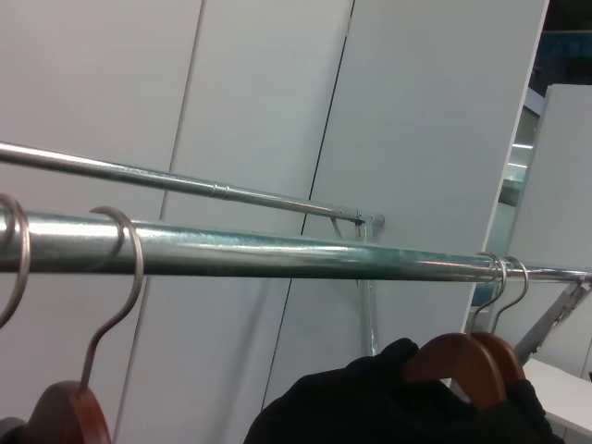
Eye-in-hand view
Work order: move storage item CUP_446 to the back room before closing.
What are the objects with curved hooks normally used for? Hanging up clothes
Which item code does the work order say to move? CUP_446
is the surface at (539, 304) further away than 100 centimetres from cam yes
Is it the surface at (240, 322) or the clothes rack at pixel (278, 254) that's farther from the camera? the surface at (240, 322)
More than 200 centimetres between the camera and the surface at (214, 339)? no
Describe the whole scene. Shiny metal rails run across the view in front of plain white panels. Hangers with curved metal hooks hang from the nearer rail, and dark clothing can be seen at the bottom. On the right, past the edge of the panels, part of a room is visible.
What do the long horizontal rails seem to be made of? They seem to be made of shiny metal.
